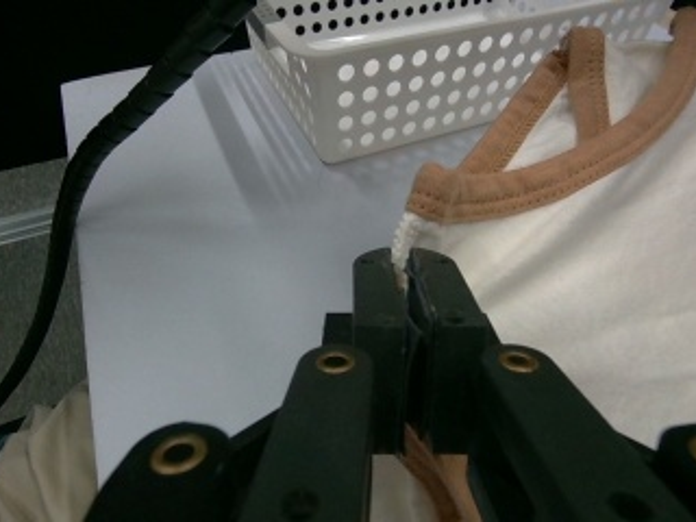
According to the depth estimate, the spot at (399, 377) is 80mm from the camera.
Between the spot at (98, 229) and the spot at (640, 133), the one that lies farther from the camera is the spot at (98, 229).
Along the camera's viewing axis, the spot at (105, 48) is 929mm out.
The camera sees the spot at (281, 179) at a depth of 279mm.
